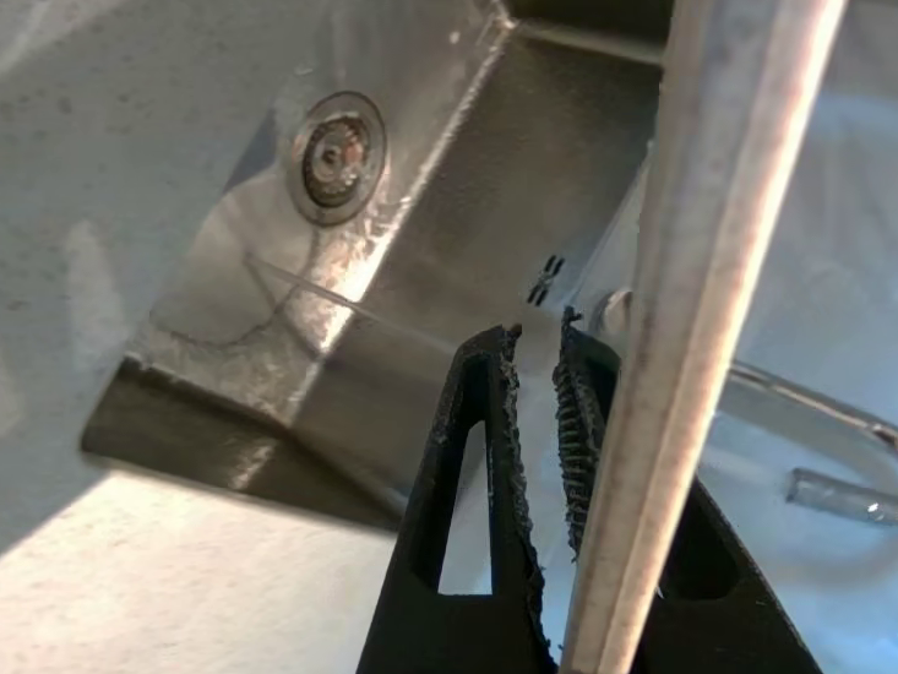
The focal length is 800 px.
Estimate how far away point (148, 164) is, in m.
0.299
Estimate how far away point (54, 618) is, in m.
0.351
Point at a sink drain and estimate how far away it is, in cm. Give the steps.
Pixel: (341, 142)
Edges: (307, 217), (366, 99)
Size in pixels = √((366 - 307)² + (217 - 99)²) = 132 px
Physical size ≈ 11.5 cm
Depth = focal length × physical size / size in pixels = 800 × 11.5 / 132 = 69.7 cm
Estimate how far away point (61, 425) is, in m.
0.314
